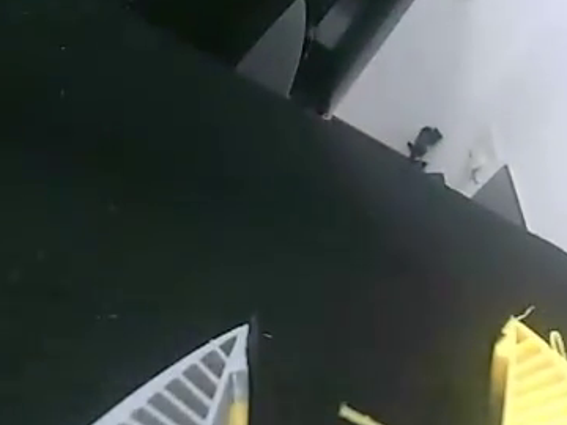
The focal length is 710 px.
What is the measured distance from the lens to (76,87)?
15.15 inches

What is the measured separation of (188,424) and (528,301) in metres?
0.41

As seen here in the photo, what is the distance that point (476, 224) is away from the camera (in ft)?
1.67

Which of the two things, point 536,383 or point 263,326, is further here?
point 263,326

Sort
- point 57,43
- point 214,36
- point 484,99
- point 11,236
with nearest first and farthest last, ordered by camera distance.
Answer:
point 11,236
point 57,43
point 214,36
point 484,99

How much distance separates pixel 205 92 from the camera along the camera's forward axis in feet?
1.47

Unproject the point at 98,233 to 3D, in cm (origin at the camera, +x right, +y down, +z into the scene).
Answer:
(-8.0, 0.9, 31.9)

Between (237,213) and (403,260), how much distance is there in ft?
0.37

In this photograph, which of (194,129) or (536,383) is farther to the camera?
(194,129)

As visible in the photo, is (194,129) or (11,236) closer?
(11,236)

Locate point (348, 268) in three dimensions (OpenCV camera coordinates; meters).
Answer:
(0.036, 0.031, 0.394)

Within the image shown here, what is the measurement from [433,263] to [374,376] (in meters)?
0.12

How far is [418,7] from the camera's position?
6.473 ft

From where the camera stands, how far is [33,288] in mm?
281

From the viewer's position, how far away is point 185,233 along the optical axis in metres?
0.35

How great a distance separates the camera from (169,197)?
36.0cm

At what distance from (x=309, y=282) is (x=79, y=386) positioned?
14.0cm

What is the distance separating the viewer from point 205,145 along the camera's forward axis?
0.41 meters

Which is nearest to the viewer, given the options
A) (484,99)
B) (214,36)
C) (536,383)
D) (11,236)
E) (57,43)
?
(536,383)

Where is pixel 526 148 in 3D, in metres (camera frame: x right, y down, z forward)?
(0.564, -0.148, 1.630)

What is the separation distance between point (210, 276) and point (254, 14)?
238 mm

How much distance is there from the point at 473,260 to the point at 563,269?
0.342ft

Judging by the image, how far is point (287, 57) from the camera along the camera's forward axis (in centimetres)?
81.0
